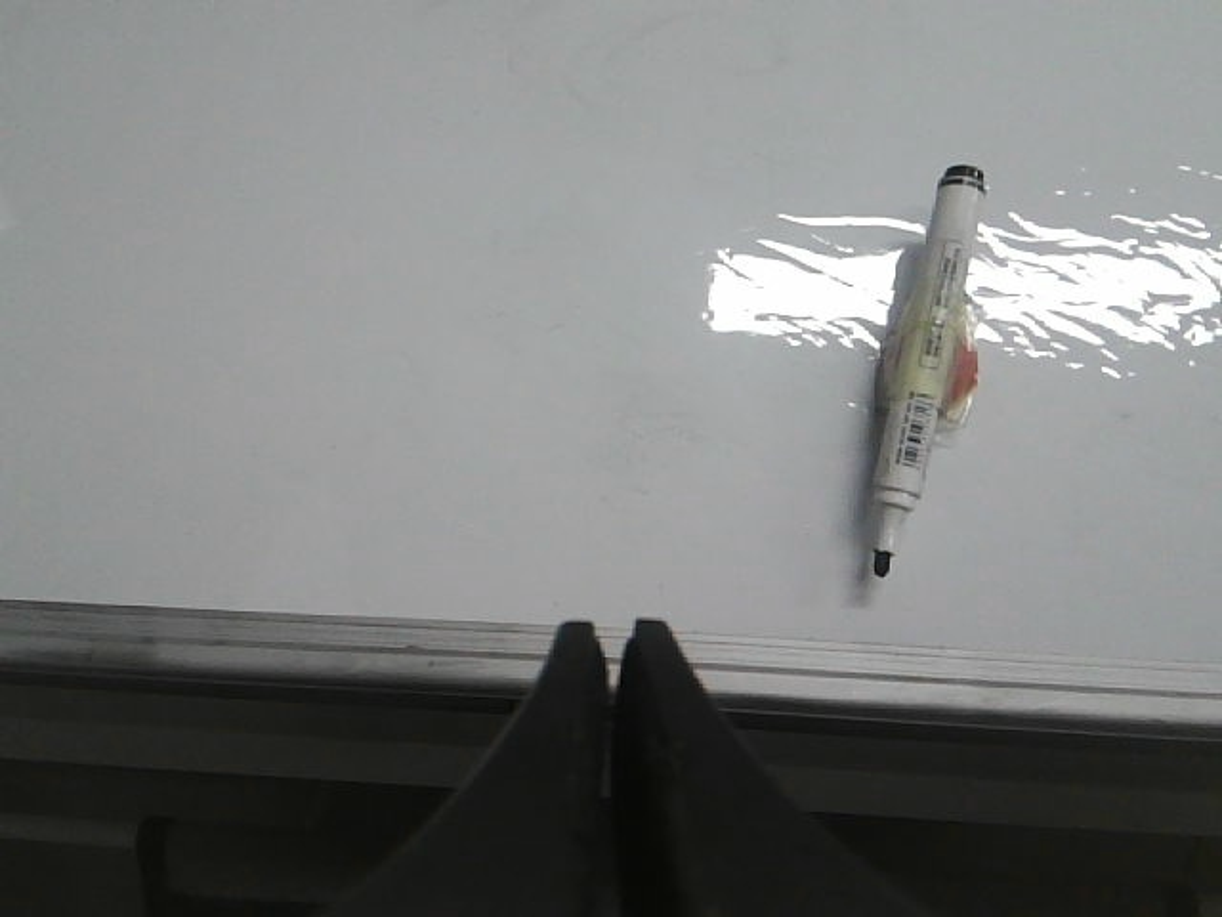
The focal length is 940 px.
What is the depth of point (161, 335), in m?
0.33
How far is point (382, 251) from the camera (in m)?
0.34
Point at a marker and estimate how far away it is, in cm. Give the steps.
Position in the image: (927, 354)
Edge pixels: (882, 367), (975, 374)
Apparent span = √((975 - 882)² + (374 - 367)²) = 93 px
Actual span ≈ 3.0 cm
Distance = focal length · actual span / apparent span = 940 · 3.0 / 93 = 30.3 cm
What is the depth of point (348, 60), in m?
0.37
